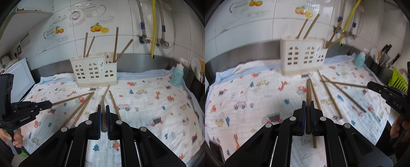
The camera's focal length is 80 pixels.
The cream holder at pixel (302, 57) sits 27.5cm from the camera.
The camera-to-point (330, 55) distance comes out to 51.6cm.
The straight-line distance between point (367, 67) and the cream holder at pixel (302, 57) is 55.6cm.
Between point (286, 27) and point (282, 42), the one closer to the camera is point (282, 42).
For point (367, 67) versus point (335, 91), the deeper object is point (367, 67).
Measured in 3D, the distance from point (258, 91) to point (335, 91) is 26.3cm.
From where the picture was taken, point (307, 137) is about 14.9cm away.
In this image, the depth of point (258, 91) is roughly 21.8cm.
